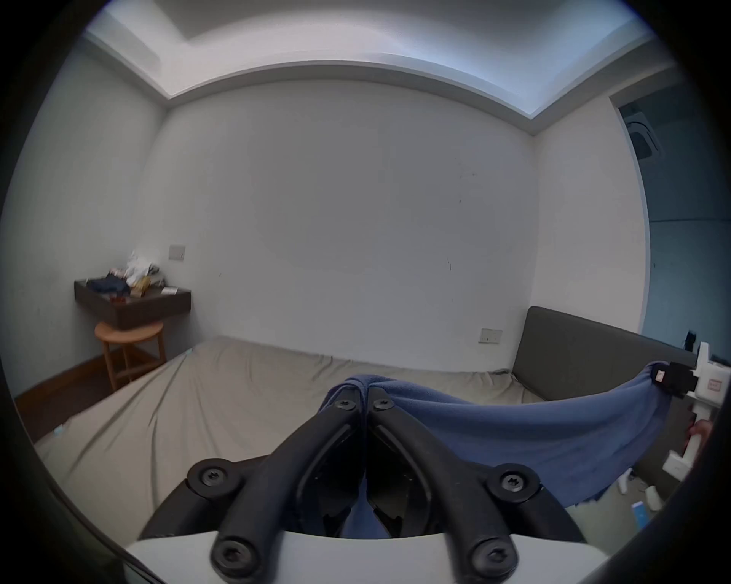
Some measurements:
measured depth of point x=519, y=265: 118 centimeters
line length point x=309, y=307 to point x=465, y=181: 119 centimeters
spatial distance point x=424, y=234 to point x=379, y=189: 36 centimeters
